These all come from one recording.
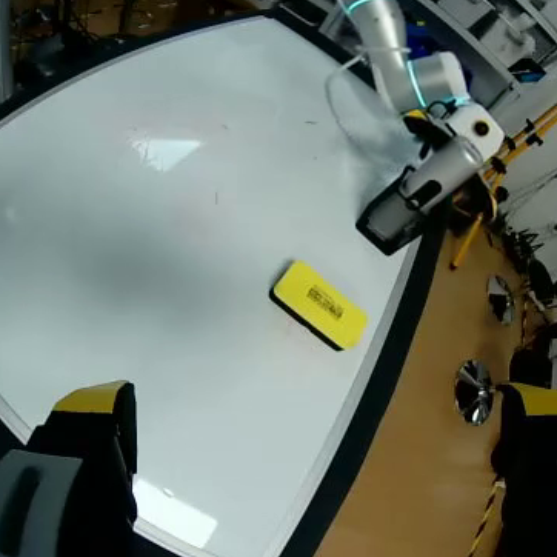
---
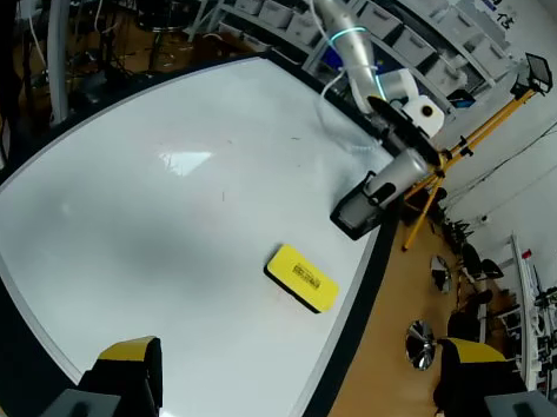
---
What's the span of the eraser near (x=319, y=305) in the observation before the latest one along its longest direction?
Measured end to end, the eraser near (x=319, y=305) in the observation before the latest one is approximately 11.7 cm.
